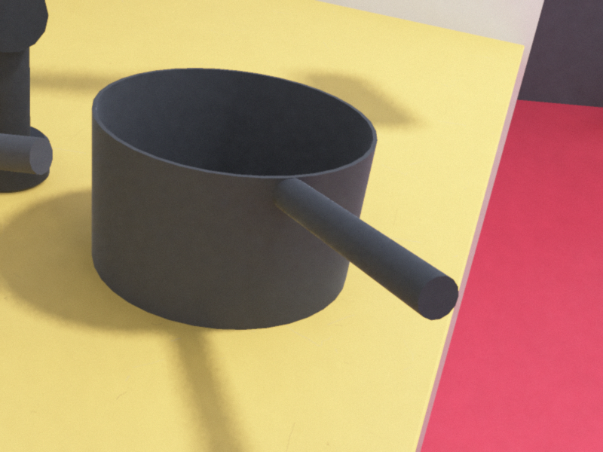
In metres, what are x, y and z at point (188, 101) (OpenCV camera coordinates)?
(-0.091, -0.100, 0.690)

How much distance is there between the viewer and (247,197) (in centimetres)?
52.5

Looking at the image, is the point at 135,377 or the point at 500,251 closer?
the point at 135,377

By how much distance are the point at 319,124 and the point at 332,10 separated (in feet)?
2.465

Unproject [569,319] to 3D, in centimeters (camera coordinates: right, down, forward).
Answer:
(72.3, 25.1, 231.5)

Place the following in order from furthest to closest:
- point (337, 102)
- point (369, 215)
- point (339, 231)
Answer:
point (369, 215) > point (337, 102) > point (339, 231)

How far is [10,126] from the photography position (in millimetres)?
684

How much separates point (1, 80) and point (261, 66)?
0.462 meters

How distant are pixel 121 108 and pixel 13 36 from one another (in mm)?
97

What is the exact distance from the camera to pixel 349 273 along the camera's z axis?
662 mm

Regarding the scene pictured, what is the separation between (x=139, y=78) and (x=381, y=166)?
292mm

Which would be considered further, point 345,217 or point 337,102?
point 337,102

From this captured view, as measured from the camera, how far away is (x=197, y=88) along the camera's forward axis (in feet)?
2.257

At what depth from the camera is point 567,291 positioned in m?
2.448

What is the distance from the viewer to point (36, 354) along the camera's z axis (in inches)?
20.62

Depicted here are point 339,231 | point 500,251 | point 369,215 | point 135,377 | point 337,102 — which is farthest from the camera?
point 500,251

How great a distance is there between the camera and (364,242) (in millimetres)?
431

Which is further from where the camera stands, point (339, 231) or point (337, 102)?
point (337, 102)

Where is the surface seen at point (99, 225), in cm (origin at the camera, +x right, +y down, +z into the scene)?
(-13.9, 0.0, 59.0)

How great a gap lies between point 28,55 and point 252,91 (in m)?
0.178

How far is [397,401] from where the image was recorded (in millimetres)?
533

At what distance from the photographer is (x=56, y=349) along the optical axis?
53.0 centimetres

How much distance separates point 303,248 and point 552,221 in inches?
95.76
